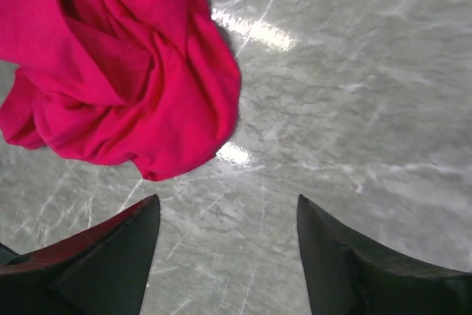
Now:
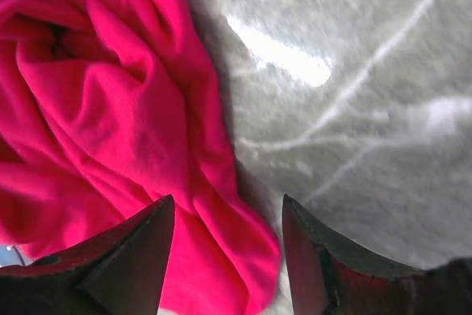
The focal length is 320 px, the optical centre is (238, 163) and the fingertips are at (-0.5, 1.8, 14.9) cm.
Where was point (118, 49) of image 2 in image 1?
out of view
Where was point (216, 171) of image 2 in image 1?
[201, 19]
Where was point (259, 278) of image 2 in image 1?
[227, 96]
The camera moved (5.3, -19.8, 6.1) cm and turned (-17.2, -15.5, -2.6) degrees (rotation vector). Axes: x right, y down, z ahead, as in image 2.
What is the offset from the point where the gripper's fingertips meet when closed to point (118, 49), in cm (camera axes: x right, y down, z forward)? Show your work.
In image 1: out of view, so can't triangulate
Depth ≈ 13.9 cm
Right of the camera = (x − centre x) × depth / focal length = (118 − 238) × 13.9 / 320 = -5.2 cm
Down from the camera = (y − centre y) × depth / focal length = (49 − 163) × 13.9 / 320 = -5.0 cm
Offset = (right, down, depth) − fingertips = (-5.2, -5.0, 13.9) − (-0.5, 1.8, 14.9) = (-4.7, -6.8, -1.0) cm
Would closing now pinch that exact spot? no
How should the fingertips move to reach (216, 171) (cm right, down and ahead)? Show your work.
In image 1: (201, 19)
Lens distortion: small
With the camera's turn undone = (201, 19) rotated by (17.2, 15.5, 2.6) degrees = (301, -122)
Disparity in y = -122 − 171 = -293 px
Pixels from centre = -122 − 163 = -285 px
Depth = (focal length × move down − pixels from centre × move ahead) / disparity = (320 × (-19.8) − (-285) × 6.1) / (-293) = (-6336 − (-1738.5)) / (-293) = -4597.5 / (-293) = 15.7 cm
Right of the camera = (x − centre x) × depth / focal length = (216 − 238) × 15.7 / 320 = -1.1 cm
Down from the camera = (y − centre y) × depth / focal length = (171 − 163) × 15.7 / 320 = 0.4 cm
Offset = (right, down, depth) − fingertips = (-1.1, 0.4, 15.7) − (-0.5, 1.8, 14.9) = (-0.6, -1.4, 0.8) cm
Would closing now pinch that exact spot? no
